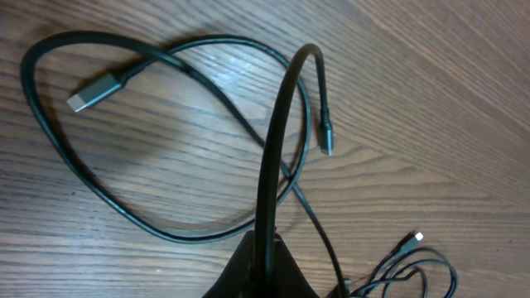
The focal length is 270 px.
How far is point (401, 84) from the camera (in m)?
0.23
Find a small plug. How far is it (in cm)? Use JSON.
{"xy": [108, 85], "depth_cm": 14.6}
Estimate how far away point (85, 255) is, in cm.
18.0
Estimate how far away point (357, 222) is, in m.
0.28
